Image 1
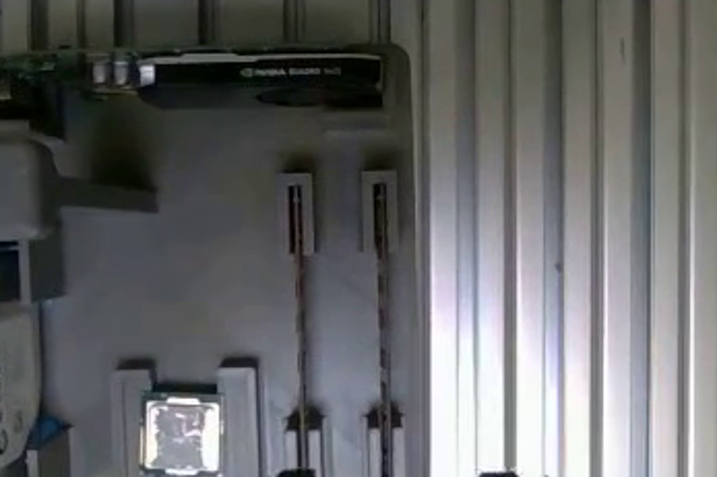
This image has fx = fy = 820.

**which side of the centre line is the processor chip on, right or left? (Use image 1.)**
left

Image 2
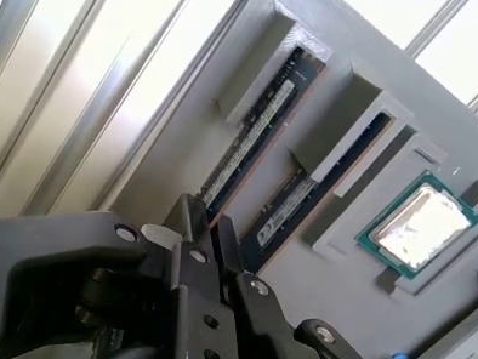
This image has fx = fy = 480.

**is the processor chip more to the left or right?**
right

